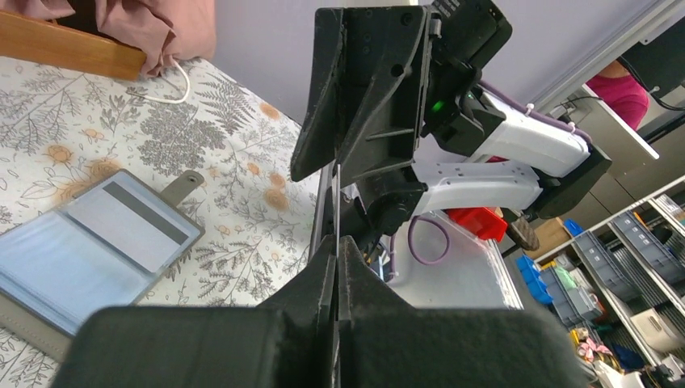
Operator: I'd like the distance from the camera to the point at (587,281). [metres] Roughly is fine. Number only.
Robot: 3.32
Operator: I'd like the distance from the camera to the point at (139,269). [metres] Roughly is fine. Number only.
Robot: 0.29
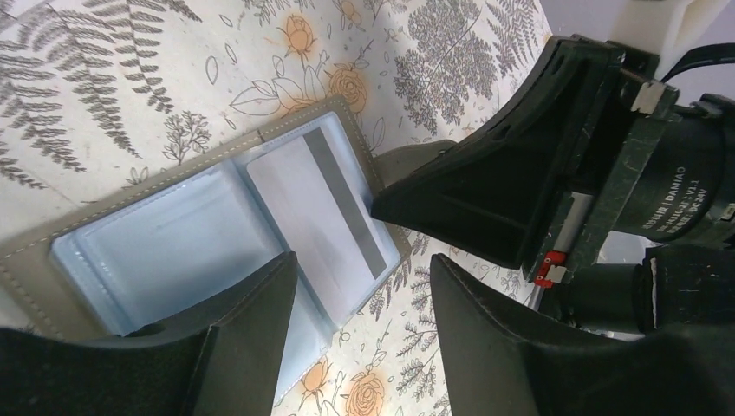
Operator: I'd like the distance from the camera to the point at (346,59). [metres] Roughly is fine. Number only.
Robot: 0.22
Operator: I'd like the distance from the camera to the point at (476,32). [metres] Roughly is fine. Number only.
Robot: 0.32
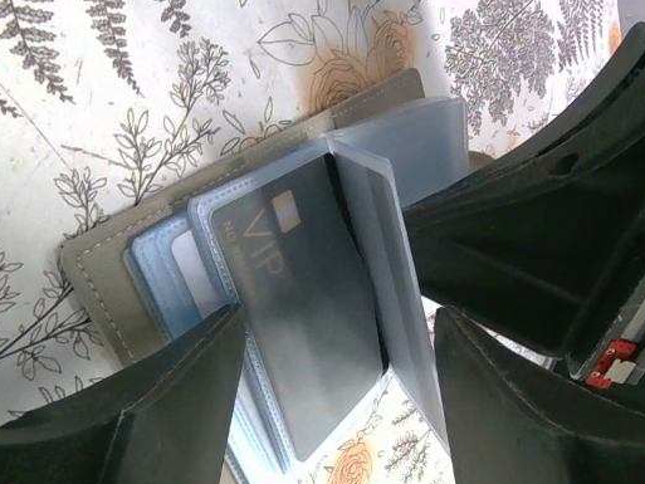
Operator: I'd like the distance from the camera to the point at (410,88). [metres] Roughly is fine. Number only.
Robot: 0.23
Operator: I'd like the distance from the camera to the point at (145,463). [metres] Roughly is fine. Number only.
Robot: 0.08
